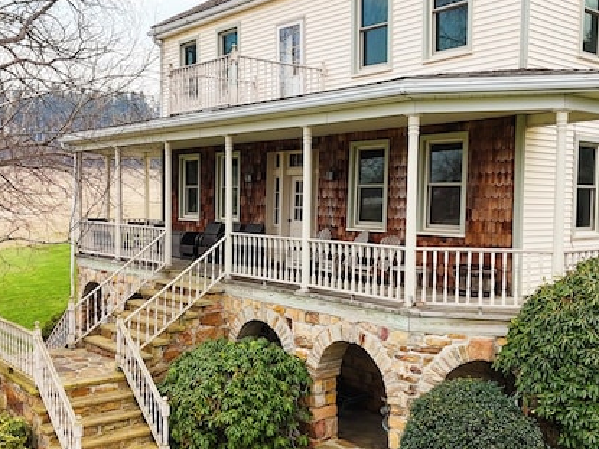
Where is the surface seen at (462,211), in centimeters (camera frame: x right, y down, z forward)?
(271, -22, 989)

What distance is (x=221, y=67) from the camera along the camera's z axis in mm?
13200

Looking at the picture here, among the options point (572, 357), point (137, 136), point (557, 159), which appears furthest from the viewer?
point (137, 136)

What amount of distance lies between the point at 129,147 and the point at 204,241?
10.5ft

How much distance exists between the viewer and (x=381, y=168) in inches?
449

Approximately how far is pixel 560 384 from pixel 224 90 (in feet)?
30.0

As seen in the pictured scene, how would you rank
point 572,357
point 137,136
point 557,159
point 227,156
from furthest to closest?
point 137,136 → point 227,156 → point 557,159 → point 572,357

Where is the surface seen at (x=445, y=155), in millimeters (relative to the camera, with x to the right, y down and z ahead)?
(2506, -1189, 10258)

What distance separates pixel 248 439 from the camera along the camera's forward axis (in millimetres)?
8237

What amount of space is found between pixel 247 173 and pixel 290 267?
471 centimetres

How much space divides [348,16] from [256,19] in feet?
10.7

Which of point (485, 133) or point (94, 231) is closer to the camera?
point (485, 133)

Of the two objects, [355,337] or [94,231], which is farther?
[94,231]

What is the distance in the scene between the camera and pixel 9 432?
9.05m

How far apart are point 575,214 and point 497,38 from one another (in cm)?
333

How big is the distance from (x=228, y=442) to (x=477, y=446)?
353cm

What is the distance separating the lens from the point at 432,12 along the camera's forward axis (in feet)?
34.3

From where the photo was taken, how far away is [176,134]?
40.8 ft

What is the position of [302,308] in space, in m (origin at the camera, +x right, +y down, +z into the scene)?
(0.05, 1.32, 9.51)

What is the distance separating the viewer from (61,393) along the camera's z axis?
8430mm

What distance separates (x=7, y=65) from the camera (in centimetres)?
952

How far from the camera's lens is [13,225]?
10.0m

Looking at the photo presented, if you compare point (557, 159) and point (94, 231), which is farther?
point (94, 231)
